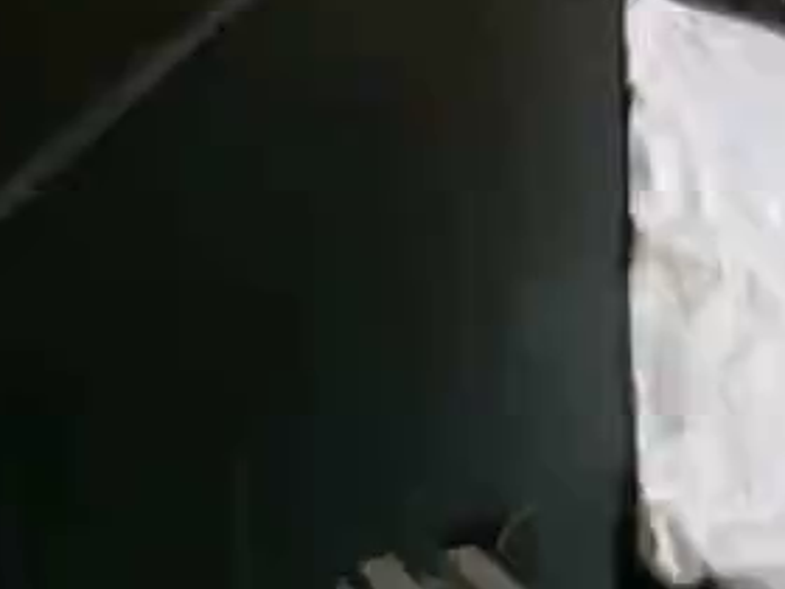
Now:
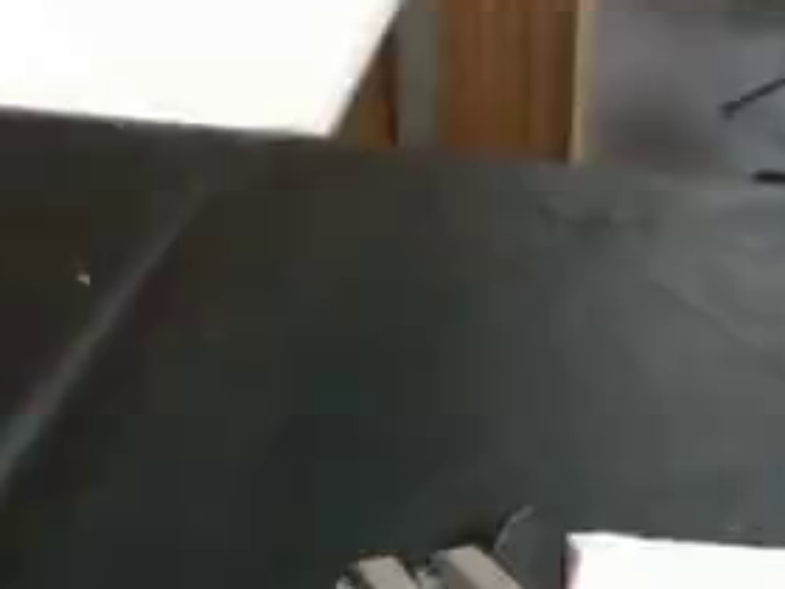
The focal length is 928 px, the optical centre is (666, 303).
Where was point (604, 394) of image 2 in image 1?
[571, 56]
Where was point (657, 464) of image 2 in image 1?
[596, 85]
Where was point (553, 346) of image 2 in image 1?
[544, 33]
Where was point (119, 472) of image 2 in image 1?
[304, 17]
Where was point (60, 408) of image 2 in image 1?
out of view
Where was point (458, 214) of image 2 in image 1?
out of view
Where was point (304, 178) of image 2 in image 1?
out of view
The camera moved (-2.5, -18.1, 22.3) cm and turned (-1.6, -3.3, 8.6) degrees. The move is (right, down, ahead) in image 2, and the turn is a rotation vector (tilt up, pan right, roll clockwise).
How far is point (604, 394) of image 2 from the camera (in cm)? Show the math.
Match in image 1: (571, 56)
Lens distortion: small
Corrected for the turn = (571, 56) rotated by (1.6, 3.3, -8.6) degrees = (586, 43)
Parallax in y = 43 - 394 = -351 px
Pixels from centre = 43 - 303 = -260 px
Depth = (focal length · move down - pixels from centre · move ahead) / parallax = (928 · (-18.1) - (-260) · 22.3) / (-351) = (-16796.8 - (-5798)) / (-351) = -10998.8 / (-351) = 31.3 cm
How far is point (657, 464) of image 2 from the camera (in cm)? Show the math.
Match in image 1: (596, 85)
Lens distortion: small
Corrected for the turn = (596, 85) rotated by (1.6, 3.3, -8.6) degrees = (615, 67)
Parallax in y = 67 - 464 = -397 px
Pixels from centre = 67 - 303 = -236 px
Depth = (focal length · move down - pixels from centre · move ahead) / parallax = (928 · (-18.1) - (-236) · 22.3) / (-397) = (-16796.8 - (-5262.8)) / (-397) = -11534 / (-397) = 29.1 cm
